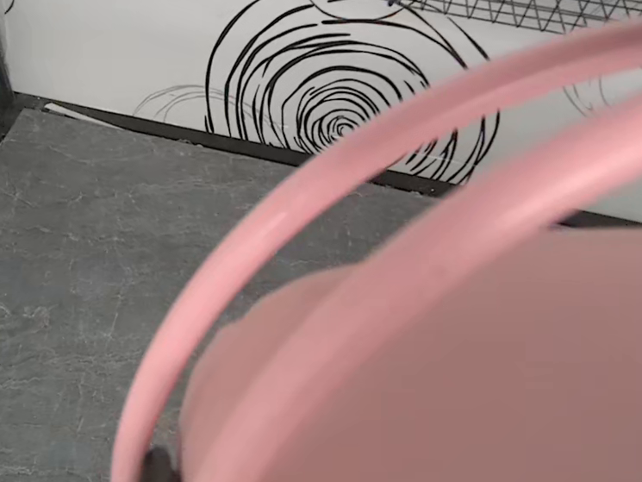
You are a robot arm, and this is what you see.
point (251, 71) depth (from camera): 0.62 m.
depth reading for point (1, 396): 0.46 m.
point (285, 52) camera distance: 0.60 m.
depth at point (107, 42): 0.61 m.
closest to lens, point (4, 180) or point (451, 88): Point (451, 88).
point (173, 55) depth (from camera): 0.62 m.
